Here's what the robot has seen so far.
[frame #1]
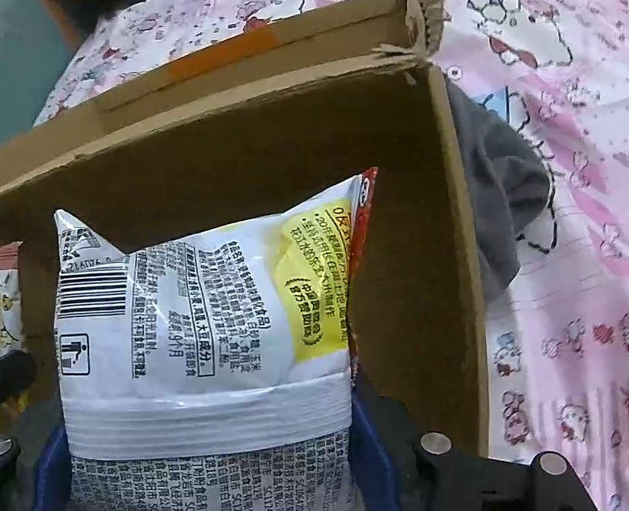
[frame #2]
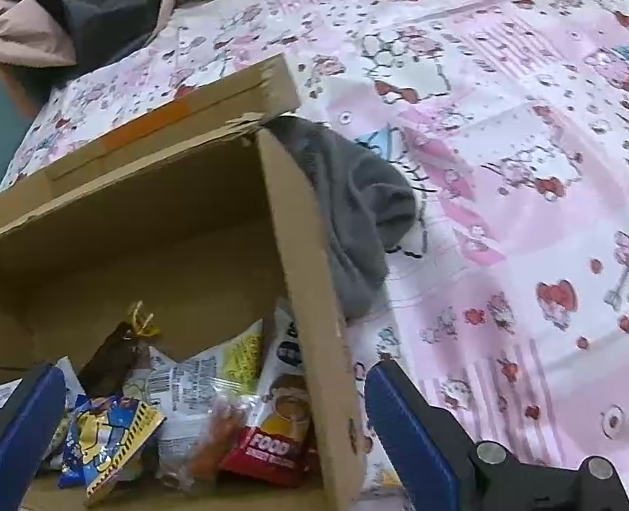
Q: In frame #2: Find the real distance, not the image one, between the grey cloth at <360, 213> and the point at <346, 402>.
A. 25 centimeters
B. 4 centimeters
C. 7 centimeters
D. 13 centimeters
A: D
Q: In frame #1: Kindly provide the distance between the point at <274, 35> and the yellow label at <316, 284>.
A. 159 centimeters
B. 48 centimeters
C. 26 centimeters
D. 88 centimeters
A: C
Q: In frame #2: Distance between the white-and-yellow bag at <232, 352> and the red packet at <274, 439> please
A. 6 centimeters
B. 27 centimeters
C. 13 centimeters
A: A
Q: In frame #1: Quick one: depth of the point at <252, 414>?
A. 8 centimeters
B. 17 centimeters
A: A
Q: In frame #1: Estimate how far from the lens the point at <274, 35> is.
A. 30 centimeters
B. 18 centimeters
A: A
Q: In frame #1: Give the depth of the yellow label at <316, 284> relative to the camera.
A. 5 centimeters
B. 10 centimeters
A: B
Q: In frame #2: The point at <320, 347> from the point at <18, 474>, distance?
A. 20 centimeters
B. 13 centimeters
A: B
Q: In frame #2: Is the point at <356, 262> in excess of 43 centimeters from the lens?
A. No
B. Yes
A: A
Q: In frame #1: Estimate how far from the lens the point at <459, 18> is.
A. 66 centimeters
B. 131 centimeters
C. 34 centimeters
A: C
